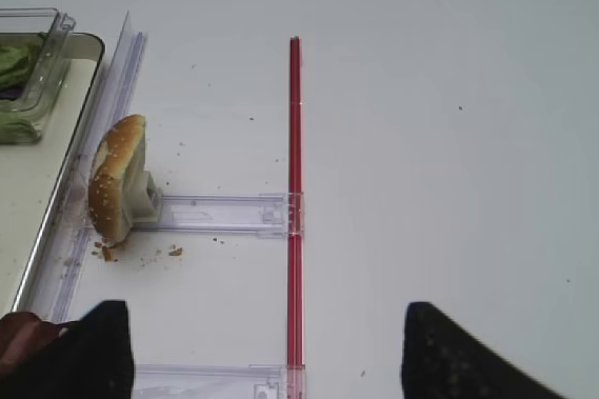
Please estimate the fingertips' distance from the red strip.
Answer:
It's 9.4 in.
